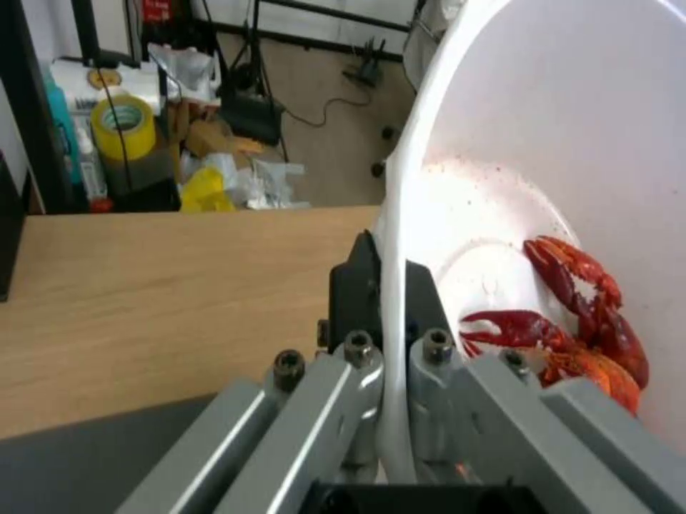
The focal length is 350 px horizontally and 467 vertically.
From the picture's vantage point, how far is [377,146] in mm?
2358

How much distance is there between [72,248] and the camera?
1.690 ft

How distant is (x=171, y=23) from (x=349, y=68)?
130.0 cm

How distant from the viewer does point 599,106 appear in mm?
201

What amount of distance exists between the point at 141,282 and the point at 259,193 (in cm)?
120.4

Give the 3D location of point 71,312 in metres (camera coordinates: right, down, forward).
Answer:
(-0.371, 0.056, 0.469)

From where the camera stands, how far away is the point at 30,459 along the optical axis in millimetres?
378

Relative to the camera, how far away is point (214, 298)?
1.779 ft

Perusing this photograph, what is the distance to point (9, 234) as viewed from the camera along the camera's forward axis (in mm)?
472

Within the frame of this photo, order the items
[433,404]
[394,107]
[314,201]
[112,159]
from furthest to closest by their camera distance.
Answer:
[394,107]
[314,201]
[112,159]
[433,404]

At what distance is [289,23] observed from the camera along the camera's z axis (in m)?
2.587

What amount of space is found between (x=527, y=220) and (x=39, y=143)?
756 millimetres

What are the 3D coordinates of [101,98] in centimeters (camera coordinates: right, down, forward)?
(-64.7, -32.1, 91.7)

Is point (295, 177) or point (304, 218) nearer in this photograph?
point (304, 218)

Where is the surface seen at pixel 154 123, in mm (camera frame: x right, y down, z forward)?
(-457, -245, 837)

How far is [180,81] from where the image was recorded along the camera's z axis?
152.6 cm

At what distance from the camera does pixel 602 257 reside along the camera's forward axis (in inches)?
8.83

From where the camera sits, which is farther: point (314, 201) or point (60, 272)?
point (314, 201)

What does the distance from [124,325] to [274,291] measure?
218mm

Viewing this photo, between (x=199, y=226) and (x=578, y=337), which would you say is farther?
(x=199, y=226)

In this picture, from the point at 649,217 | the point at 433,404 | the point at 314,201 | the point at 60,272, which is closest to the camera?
the point at 433,404

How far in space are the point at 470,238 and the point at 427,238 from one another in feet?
0.101

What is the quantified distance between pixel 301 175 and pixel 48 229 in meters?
1.517
